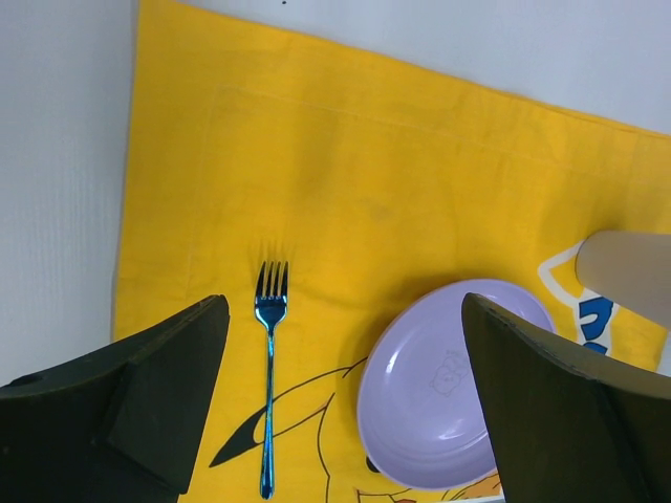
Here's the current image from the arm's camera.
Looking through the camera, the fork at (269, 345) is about 31.1 cm away.
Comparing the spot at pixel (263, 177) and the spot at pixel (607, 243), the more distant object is the spot at pixel (607, 243).
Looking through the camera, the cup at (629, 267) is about 33.5 cm away.
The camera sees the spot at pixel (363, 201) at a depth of 30.9 cm.
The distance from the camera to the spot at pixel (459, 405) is 37.8 cm.
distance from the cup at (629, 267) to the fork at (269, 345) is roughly 29.9 cm
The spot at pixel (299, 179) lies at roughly 29.1 cm from the camera.
